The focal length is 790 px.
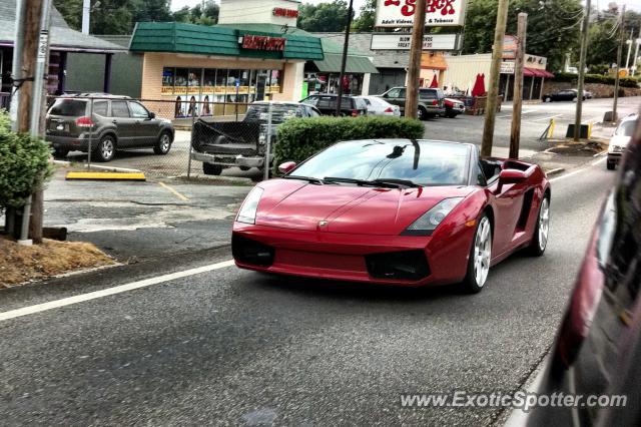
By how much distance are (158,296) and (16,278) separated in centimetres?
117

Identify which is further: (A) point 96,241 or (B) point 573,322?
(A) point 96,241

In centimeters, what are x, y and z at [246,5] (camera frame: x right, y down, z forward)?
(-410, -1159, 4422)

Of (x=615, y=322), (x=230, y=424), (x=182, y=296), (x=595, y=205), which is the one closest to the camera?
(x=615, y=322)

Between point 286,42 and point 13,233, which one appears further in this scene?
point 286,42

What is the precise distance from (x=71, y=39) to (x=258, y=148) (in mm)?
16203

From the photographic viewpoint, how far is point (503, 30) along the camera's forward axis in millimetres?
22469

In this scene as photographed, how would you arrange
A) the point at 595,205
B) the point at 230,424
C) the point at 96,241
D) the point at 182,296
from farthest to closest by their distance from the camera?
the point at 595,205 → the point at 96,241 → the point at 182,296 → the point at 230,424

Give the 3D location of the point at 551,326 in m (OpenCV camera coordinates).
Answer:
(1.70, 0.83, 5.85)

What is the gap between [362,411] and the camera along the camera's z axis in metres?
3.96

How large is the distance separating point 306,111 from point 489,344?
14.9 meters

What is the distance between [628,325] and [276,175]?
544 inches

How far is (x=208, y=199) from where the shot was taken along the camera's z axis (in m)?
13.0

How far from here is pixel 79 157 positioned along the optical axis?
20.5 m

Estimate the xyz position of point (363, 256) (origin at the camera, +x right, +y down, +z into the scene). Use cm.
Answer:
(33, 33, 607)

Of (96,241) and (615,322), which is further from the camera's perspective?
(96,241)

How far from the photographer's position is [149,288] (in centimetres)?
637

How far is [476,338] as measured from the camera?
17.7 feet

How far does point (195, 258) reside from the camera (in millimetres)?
7879

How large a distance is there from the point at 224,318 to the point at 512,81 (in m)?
71.0

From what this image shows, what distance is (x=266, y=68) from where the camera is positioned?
42.8 meters

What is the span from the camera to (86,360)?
4562 mm

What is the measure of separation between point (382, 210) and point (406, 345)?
56.1 inches
